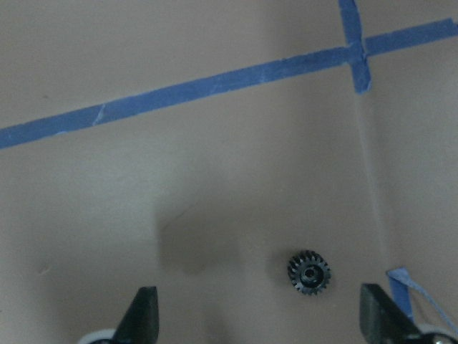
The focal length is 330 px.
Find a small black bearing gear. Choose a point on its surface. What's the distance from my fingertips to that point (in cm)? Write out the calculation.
Where the fingertips would meet: at (256, 292), depth: about 16.0 cm
Small black bearing gear: at (309, 271), depth: about 18.1 cm
Forward = object depth - fingertip depth = 18.1 - 16.0 = 2.1 cm
Right of the fingertips: about 3.0 cm
Down from the fingertips: about -0.4 cm
Total distance = sqrt(forward^2 + right^2 + down^2) = sqrt(2.1^2 + 3.0^2 + (-0.4)^2) = 3.7 cm
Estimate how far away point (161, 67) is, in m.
0.173
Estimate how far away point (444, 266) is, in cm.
19.1
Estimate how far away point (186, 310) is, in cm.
18.7
